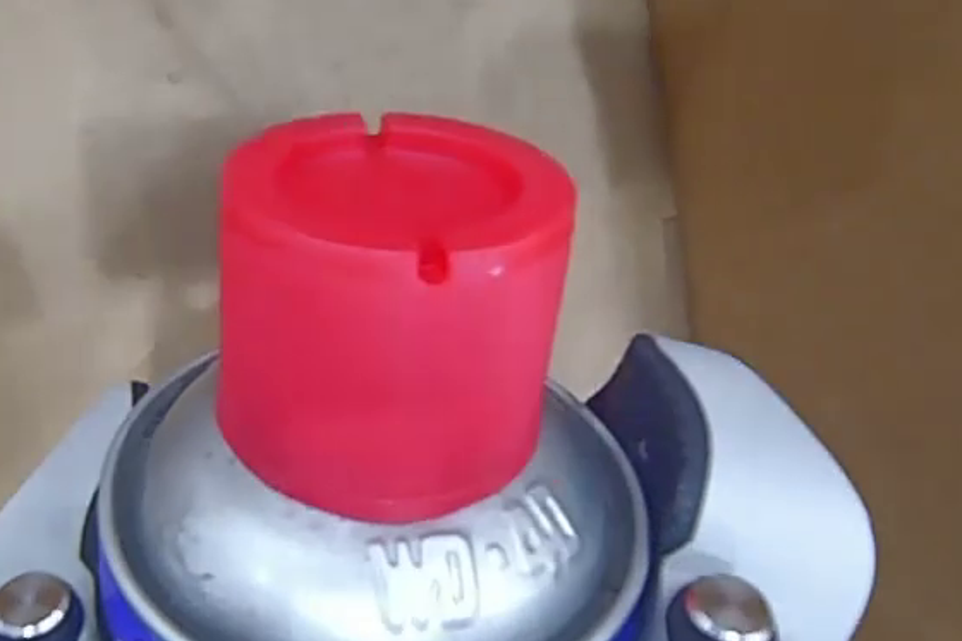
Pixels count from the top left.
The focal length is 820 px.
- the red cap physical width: 3.0 centimetres.
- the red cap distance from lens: 6.4 centimetres.
